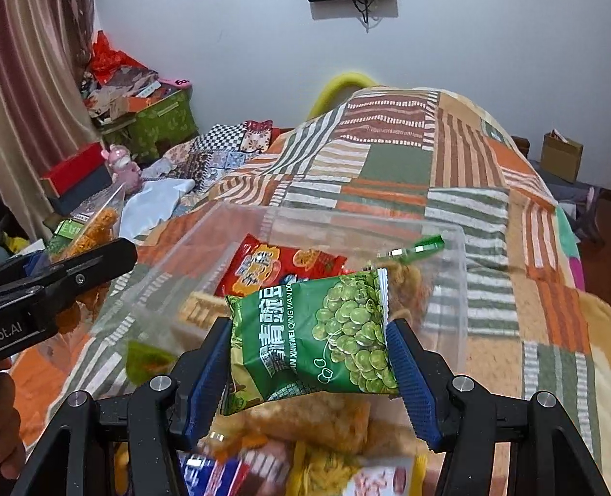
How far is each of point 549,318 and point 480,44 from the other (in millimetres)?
1415

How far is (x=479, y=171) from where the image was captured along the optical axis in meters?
0.41

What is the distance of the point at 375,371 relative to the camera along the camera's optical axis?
0.10m

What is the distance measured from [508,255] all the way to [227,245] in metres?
0.36

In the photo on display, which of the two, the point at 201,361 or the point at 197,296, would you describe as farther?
the point at 197,296

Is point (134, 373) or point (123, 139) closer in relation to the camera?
point (134, 373)

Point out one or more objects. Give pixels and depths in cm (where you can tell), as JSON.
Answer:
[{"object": "green-pea packet", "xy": [317, 337], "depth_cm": 10.7}, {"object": "patchwork blanket", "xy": [415, 182], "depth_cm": 42.1}, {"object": "clear plastic bin", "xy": [458, 288]}]

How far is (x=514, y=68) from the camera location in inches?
39.34

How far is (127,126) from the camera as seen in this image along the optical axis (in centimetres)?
132.8

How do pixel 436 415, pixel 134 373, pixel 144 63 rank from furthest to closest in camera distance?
pixel 144 63
pixel 134 373
pixel 436 415

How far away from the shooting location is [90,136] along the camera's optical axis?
134.8cm

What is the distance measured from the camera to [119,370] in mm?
251

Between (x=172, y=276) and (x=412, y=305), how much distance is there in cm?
23.1

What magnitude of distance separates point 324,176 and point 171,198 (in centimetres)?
55.9

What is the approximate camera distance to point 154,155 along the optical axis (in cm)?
140.5

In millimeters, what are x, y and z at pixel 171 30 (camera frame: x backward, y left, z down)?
(-1336, 812, -1315)

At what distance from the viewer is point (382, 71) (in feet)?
4.18

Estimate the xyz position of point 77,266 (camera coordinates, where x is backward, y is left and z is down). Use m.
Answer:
(-0.110, 0.105, 0.008)
